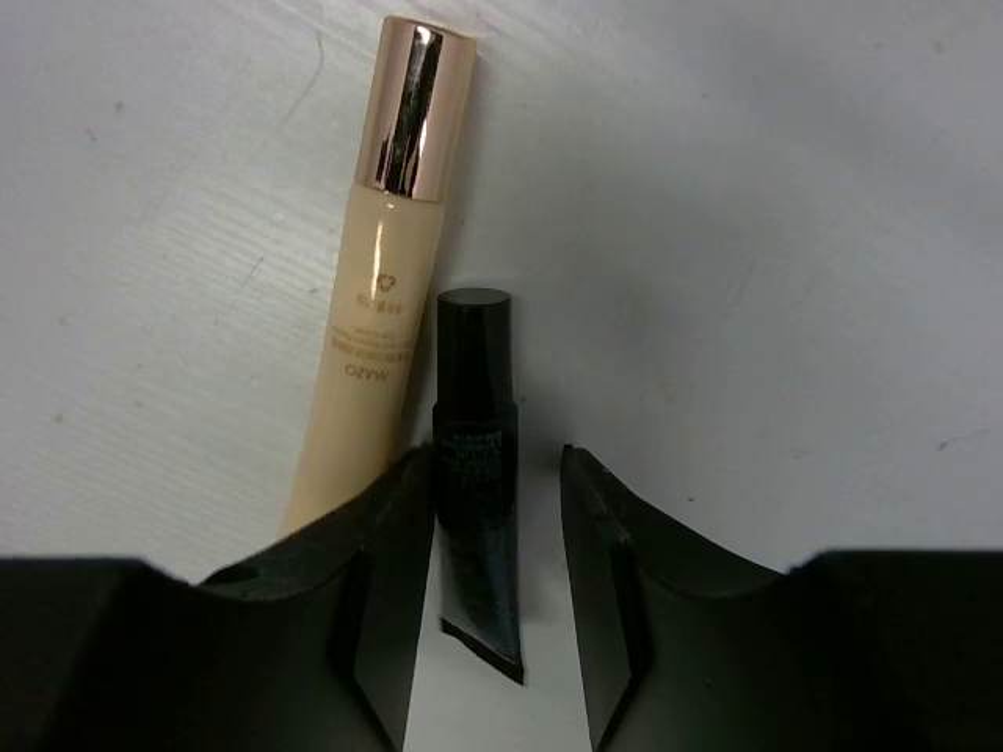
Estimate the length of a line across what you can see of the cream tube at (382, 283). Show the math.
Actual size: about 1.8 cm
Edges: (336, 274), (427, 292)
Size in pixels = sqrt((427 - 336)^2 + (292 - 274)^2) = 93 px
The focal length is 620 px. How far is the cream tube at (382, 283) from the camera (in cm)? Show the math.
Distance = focal length * actual size / size in pixels = 620 * 1.8 / 93 = 12.0 cm
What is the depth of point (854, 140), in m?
0.12
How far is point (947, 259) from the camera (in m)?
0.13
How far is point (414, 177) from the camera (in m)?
0.11
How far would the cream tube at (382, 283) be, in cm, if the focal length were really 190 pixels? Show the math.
Distance = focal length * actual size / size in pixels = 190 * 1.8 / 93 = 3.7 cm
